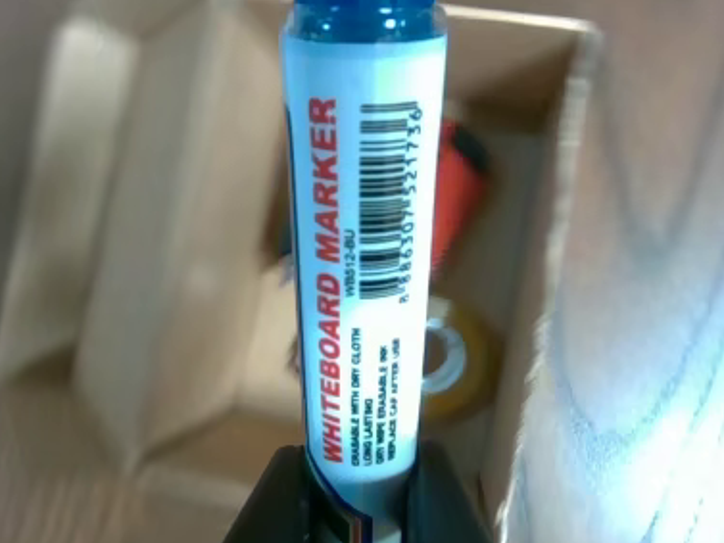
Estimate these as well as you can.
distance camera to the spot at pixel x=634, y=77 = 310 mm
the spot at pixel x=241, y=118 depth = 270 mm
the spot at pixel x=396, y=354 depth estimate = 73 mm
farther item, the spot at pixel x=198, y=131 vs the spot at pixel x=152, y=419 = the spot at pixel x=152, y=419
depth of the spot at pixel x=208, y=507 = 333 mm
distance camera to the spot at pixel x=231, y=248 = 300 mm
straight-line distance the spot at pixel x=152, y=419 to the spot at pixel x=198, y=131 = 171 mm
